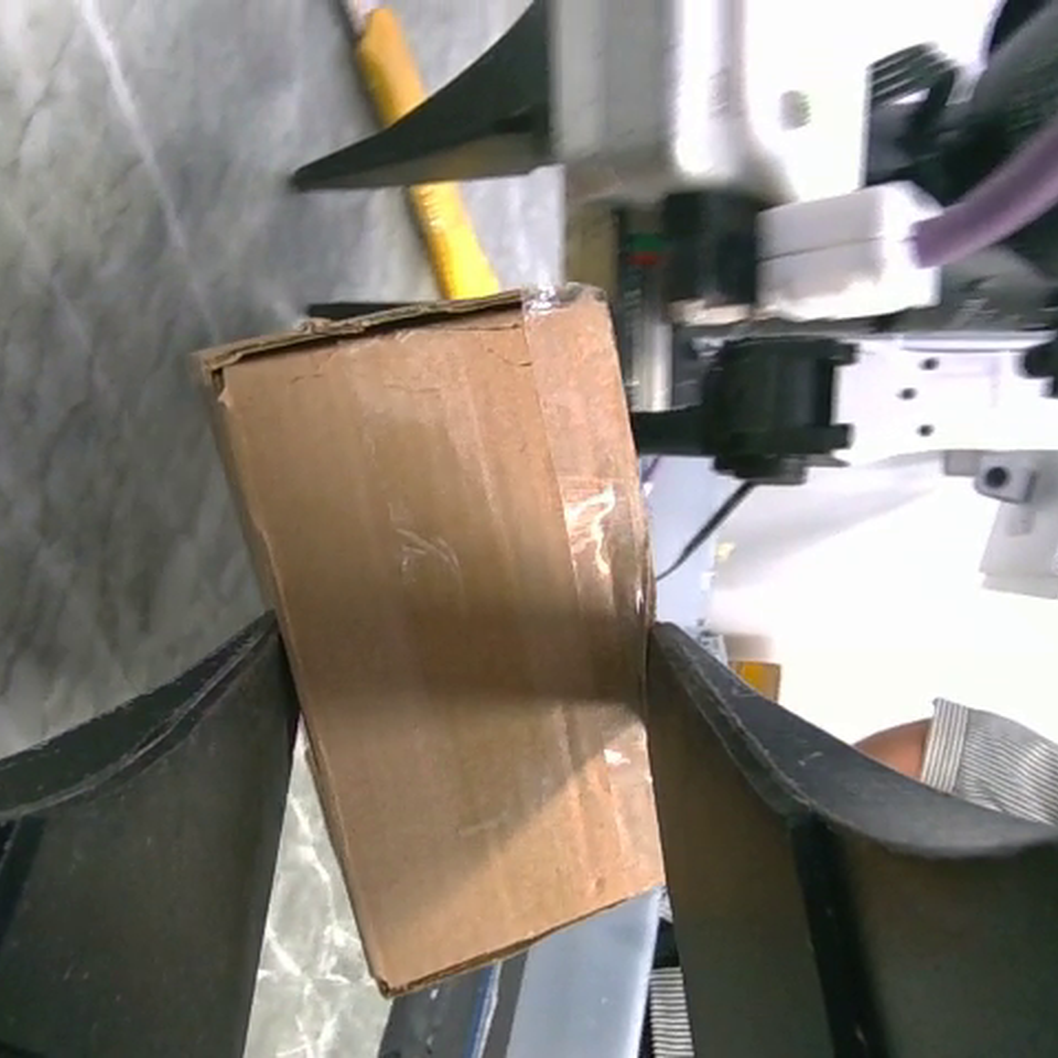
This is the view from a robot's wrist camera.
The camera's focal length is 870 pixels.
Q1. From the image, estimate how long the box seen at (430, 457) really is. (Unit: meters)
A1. about 0.107 meters

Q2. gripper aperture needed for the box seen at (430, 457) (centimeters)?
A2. about 5.8 centimeters

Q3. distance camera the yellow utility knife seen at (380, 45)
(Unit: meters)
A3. about 0.278 meters

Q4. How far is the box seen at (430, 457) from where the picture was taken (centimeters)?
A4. about 13.1 centimeters

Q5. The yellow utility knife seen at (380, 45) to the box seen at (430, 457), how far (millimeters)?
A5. about 210 millimeters

